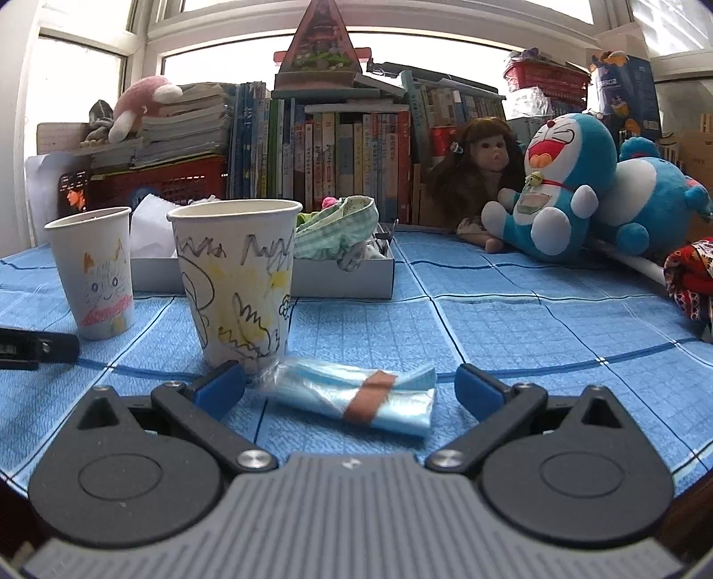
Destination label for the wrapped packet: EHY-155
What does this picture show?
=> A black gripper with blue pads is in front of a clear-wrapped packet and decorated paper cups on a blue cloth, with books and toys behind.
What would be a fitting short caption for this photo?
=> Gripper facing a wrapped packet and cups
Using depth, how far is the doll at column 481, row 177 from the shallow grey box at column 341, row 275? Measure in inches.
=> Approximately 14.9 inches.
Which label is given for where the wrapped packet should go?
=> The wrapped packet should go to EHY-155.
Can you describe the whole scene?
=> A black gripper reaches over a surface covered in blue cloth, where a wrapped packet and two paper cups with drawings on them stand near a shallow box of cloths. Behind them are rows of books, a long-haired doll, blue and white plush toys and red baskets. Bright windows line the back.
